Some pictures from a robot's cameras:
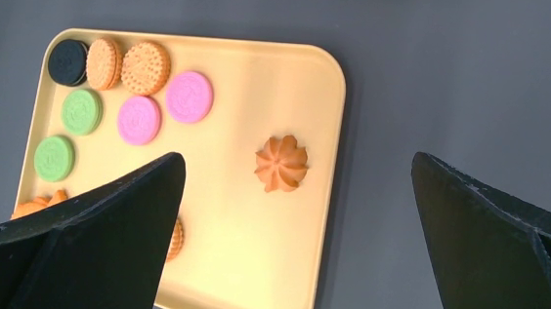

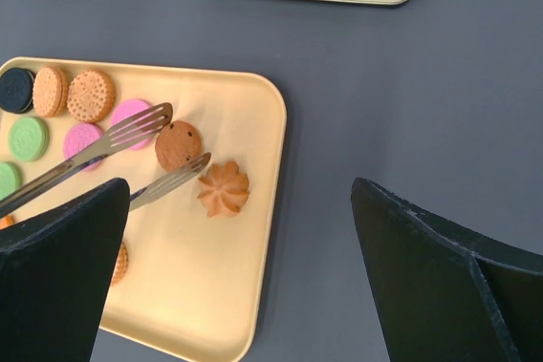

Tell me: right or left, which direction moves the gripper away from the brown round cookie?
right
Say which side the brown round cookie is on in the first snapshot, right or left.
left
